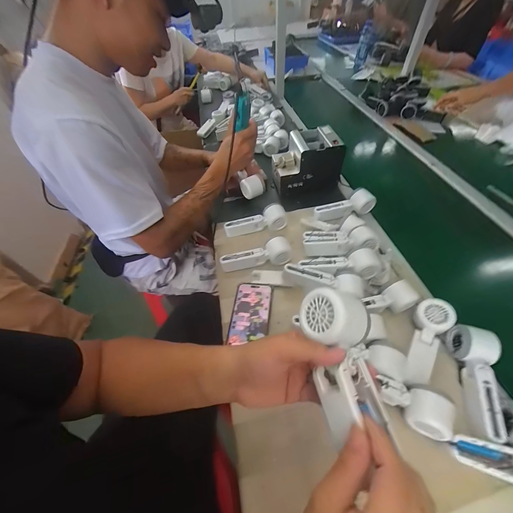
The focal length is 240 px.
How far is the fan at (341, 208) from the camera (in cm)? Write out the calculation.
Edges: (318, 220), (373, 195)
Actual span ~ 16.6 cm
Apparent span = sqrt((373 - 318)**2 + (220 - 195)**2) = 60 px
Depth = focal length * actual span / apparent span = 240 * 16.6 / 60 = 66.4 cm
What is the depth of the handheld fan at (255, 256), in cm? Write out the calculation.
Edges: (223, 271), (290, 247)
Actual span ~ 16.7 cm
Apparent span = sqrt((290 - 223)**2 + (271 - 247)**2) = 71 px
Depth = focal length * actual span / apparent span = 240 * 16.7 / 71 = 56.5 cm
